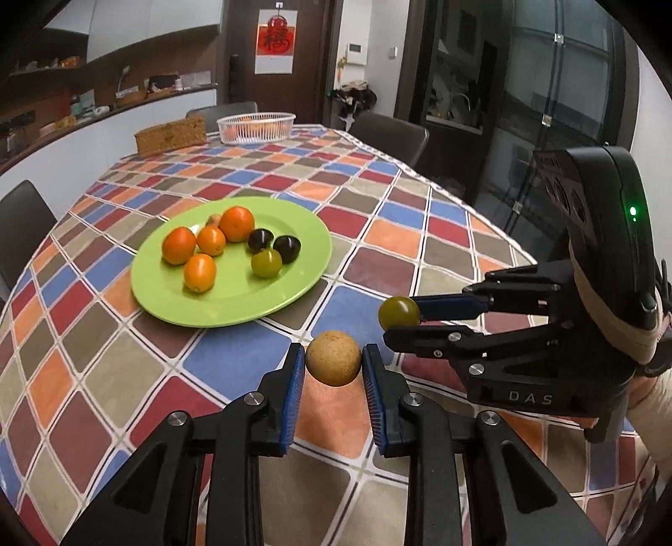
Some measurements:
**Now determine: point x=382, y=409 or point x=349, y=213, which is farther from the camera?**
point x=349, y=213

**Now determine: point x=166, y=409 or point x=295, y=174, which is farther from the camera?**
point x=295, y=174

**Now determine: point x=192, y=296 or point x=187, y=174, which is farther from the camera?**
point x=187, y=174

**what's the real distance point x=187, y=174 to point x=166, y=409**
50.6 cm

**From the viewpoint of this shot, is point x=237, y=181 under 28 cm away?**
no

